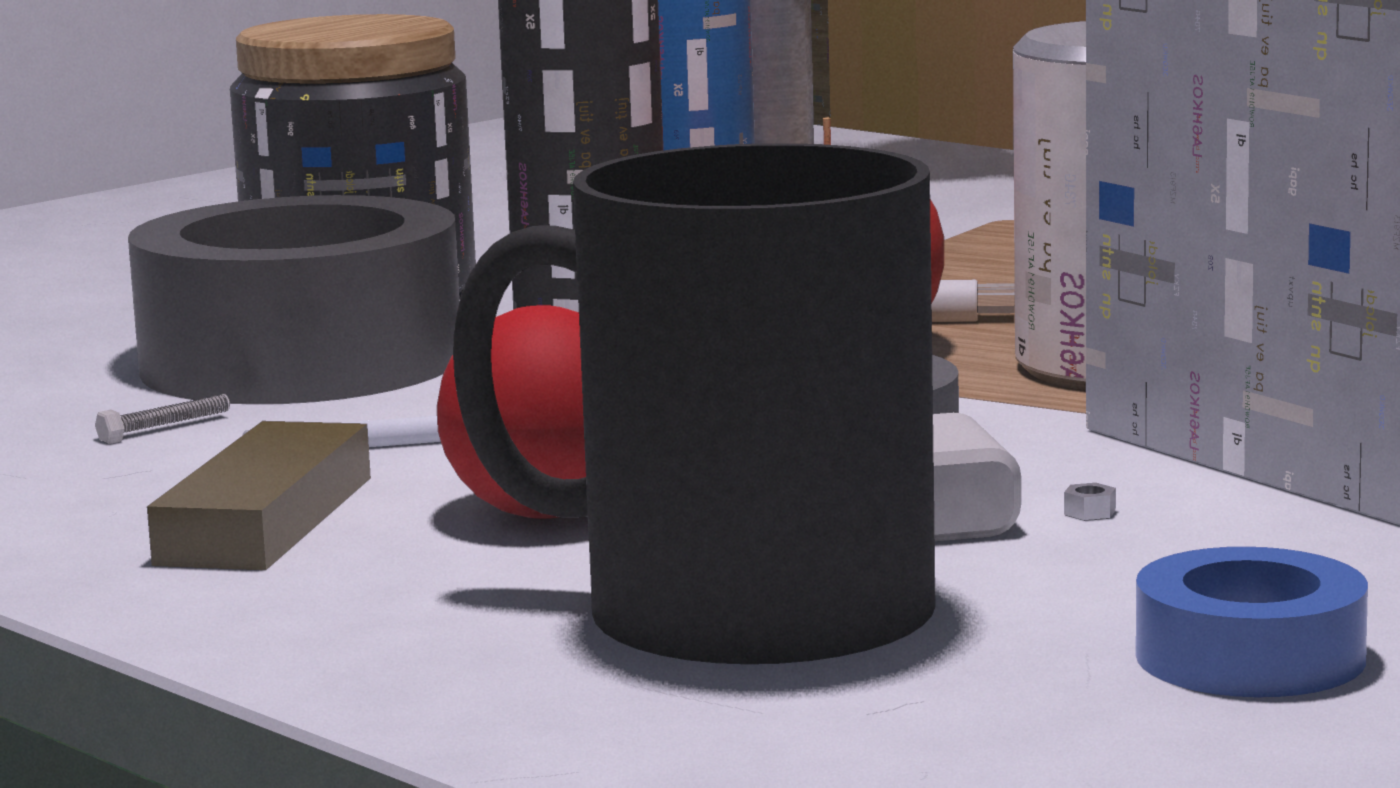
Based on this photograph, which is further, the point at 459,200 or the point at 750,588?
the point at 459,200

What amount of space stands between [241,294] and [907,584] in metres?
0.316

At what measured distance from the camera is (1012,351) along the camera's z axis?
0.995 m

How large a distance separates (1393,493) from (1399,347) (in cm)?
4.1

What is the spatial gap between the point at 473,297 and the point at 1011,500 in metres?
0.158

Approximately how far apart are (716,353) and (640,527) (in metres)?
0.050

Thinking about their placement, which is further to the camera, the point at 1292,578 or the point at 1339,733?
the point at 1292,578

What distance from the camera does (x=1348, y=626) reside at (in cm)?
67.7

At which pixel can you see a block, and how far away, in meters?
[259, 495], 0.799 meters

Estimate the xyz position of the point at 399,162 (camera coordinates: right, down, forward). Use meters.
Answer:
(-0.109, -0.084, 1.067)

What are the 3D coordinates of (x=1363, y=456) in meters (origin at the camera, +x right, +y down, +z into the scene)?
(0.180, 0.017, 0.800)

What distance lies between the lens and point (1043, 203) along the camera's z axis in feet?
3.064

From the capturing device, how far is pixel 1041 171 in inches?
36.69

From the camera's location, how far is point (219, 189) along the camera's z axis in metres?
1.340

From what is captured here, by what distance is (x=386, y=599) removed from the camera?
30.02 inches

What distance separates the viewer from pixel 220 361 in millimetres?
960

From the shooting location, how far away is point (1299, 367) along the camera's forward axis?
2.674 ft

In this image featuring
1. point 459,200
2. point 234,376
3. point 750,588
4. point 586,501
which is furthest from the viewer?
point 459,200
